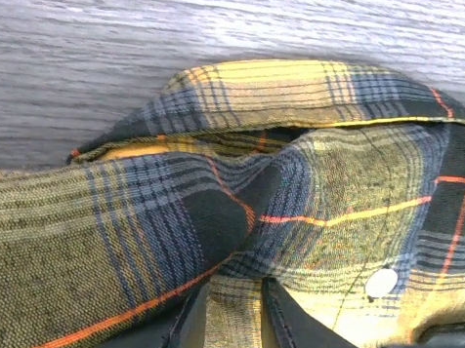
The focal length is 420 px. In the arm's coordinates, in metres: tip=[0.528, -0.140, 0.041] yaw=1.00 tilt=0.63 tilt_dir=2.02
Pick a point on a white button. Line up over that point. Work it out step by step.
White button: at (382, 281)
Going straight down, the gripper lands at: (230, 283)
Gap right in the image ≈ 0.054 m
Gap up in the image ≈ -0.002 m
Image right, in the arm's axes = (cos(yaw), sin(yaw)) = (cos(1.00), sin(1.00)) = (0.540, 0.841)
Image up, in the arm's axes = (-sin(yaw), cos(yaw)) = (-0.841, 0.540)
Move = gap right × image right + gap up × image up = 0.054 × (0.540, 0.841) + (-0.002) × (-0.841, 0.540) = (0.031, 0.044) m
Goal = tip + move = (0.528, -0.140) + (0.031, 0.044) = (0.559, -0.096) m
Length of the move = √(0.031² + 0.044²) = 0.054 m
Already lined up (within 0.02 m)? 0.054 ≥ 0.02, so no
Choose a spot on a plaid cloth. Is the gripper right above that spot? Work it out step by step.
Plaid cloth: at (308, 172)
Going straight down, the gripper lands at: (230, 283)
Gap right in the image ≈ 0.016 m
Gap up in the image ≈ 0.042 m
Image right, in the arm's axes = (cos(yaw), sin(yaw)) = (cos(1.00), sin(1.00)) = (0.540, 0.841)
Image up, in the arm's axes = (-sin(yaw), cos(yaw)) = (-0.841, 0.540)
Move = gap right × image right + gap up × image up = 0.016 × (0.540, 0.841) + 0.042 × (-0.841, 0.540) = (-0.027, 0.036) m
Goal = tip + move = (0.528, -0.140) + (-0.027, 0.036) = (0.501, -0.104) m
Length of the move = √((-0.027)² + 0.036²) = 0.045 m
Lined up (within 0.02 m)? 0.045 ≥ 0.02, so no
